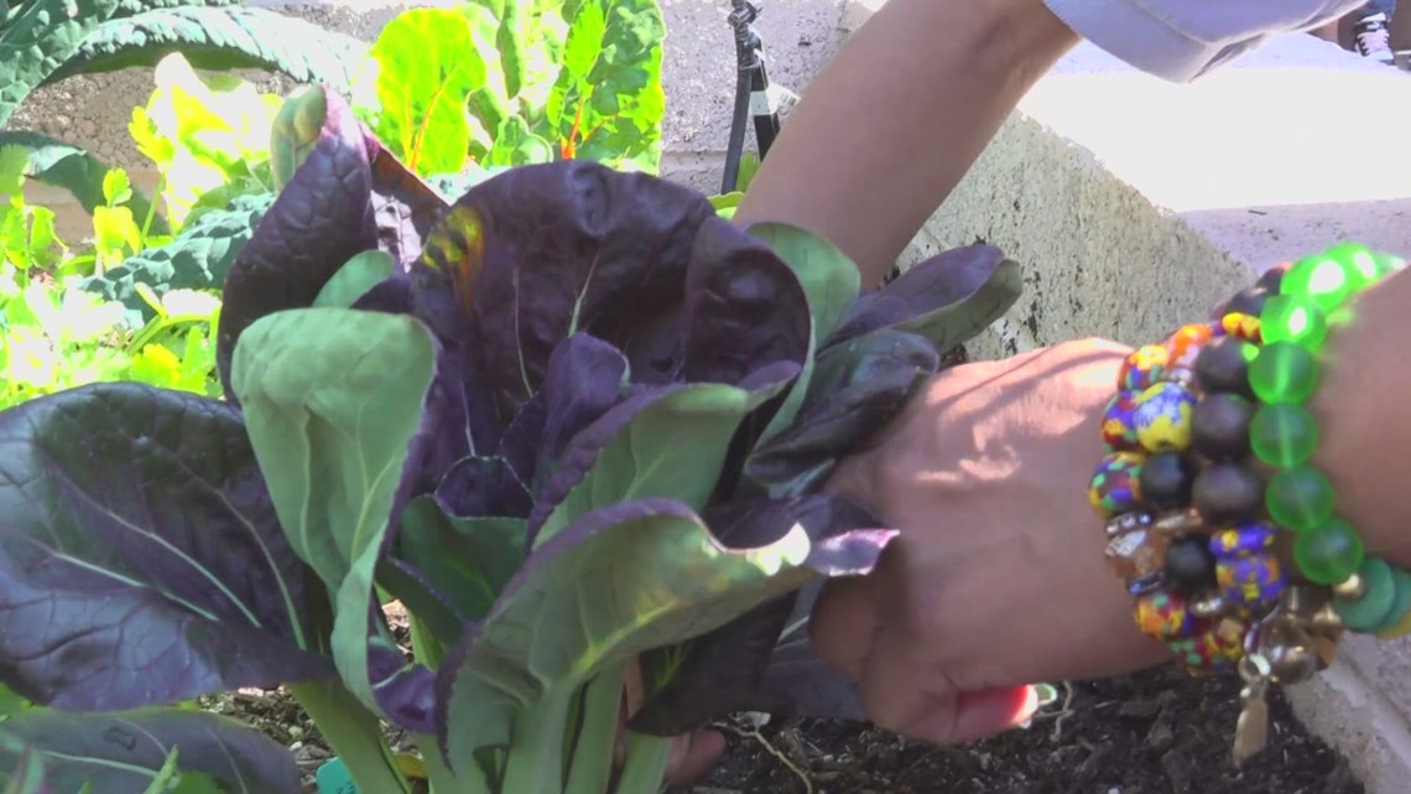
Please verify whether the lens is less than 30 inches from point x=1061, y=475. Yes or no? yes
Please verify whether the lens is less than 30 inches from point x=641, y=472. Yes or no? yes
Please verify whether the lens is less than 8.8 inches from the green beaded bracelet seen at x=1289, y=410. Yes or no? no
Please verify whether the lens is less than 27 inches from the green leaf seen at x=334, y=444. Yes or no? yes
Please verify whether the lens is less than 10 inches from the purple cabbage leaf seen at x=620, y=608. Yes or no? no
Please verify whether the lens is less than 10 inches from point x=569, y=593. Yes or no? no
